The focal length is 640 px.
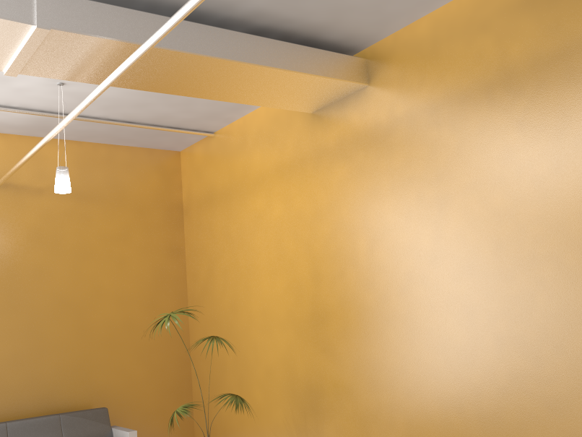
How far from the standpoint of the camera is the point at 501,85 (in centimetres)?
539

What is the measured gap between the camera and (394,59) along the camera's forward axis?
253 inches

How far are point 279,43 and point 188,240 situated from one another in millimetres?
4599

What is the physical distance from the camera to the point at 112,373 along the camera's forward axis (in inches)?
356

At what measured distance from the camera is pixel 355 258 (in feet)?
22.3

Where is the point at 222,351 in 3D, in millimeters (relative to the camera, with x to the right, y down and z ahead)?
(-969, 1868, 9016)

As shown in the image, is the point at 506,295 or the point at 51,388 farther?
the point at 51,388

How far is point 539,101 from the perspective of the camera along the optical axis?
510cm

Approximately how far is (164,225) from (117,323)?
1641 millimetres

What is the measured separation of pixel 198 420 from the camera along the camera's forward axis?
375 inches

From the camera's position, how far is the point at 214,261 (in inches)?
365

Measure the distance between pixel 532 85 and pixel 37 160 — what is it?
21.8 ft

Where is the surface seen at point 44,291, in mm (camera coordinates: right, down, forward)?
(-3325, 984, 8685)

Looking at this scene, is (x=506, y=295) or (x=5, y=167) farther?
(x=5, y=167)

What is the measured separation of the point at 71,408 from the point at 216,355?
80.3 inches

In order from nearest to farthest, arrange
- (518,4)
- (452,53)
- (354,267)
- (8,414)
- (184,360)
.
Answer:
(518,4) < (452,53) < (354,267) < (8,414) < (184,360)

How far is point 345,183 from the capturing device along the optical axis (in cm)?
698

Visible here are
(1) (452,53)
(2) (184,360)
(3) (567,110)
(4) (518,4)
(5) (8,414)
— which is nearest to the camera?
(3) (567,110)

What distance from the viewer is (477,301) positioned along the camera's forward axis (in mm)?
5524

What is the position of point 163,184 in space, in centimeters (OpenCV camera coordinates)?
(-198, -53, 999)

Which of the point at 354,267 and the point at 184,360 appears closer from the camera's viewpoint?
the point at 354,267

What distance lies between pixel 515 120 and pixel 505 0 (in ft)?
3.40

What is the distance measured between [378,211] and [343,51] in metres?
1.76
